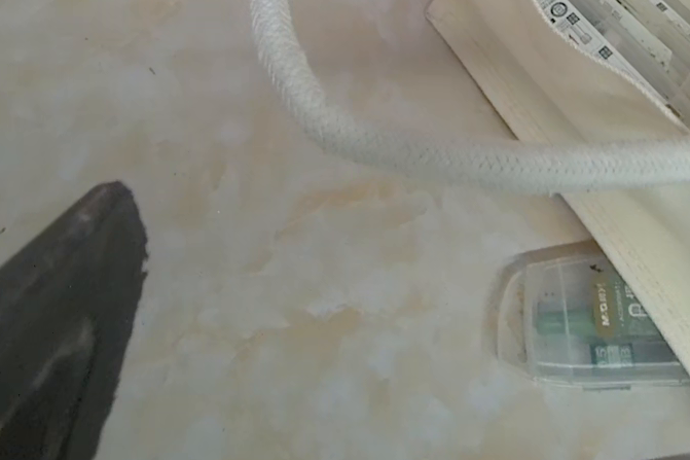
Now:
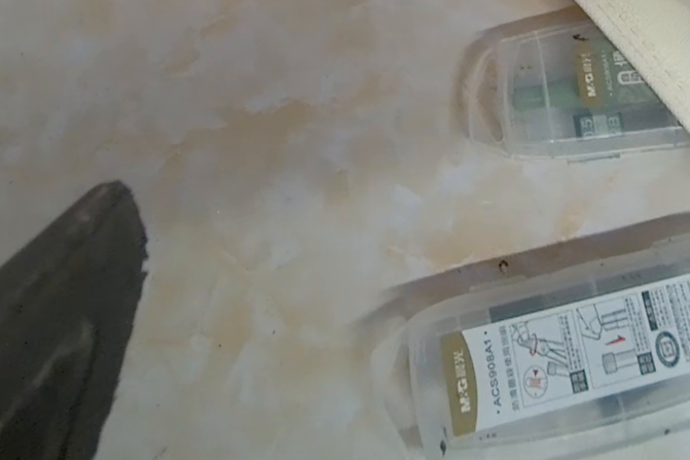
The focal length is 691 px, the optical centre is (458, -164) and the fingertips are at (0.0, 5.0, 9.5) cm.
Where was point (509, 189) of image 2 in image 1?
[531, 413]
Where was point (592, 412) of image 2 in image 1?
out of view
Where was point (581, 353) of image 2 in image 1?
out of view
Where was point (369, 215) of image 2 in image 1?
[406, 426]
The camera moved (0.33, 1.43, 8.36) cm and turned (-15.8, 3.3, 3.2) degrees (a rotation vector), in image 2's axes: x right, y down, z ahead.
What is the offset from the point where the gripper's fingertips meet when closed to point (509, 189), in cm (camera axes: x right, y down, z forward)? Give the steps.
Match in image 1: (531, 413)
Lens distortion: small, but non-square pixels can throw off triangulation
Depth by eye ≈ 25.6 cm
Right of the camera ≈ 1.9 cm
Down from the camera ≈ 12.3 cm
From the fingertips = (right, down, depth) - fingertips = (1.9, 12.3, 25.6) - (0.0, 5.0, 9.5) = (1.9, 7.3, 16.1) cm
Between the fingers? no
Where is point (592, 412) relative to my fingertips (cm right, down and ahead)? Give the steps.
Match in image 1: out of view, so can't triangulate
Depth by eye ≈ 21.2 cm
Right of the camera ≈ 4.1 cm
Down from the camera ≈ 16.6 cm
From the fingertips = (right, down, depth) - fingertips = (4.1, 16.6, 21.2) - (0.0, 5.0, 9.5) = (4.1, 11.6, 11.7) cm
Between the fingers? no
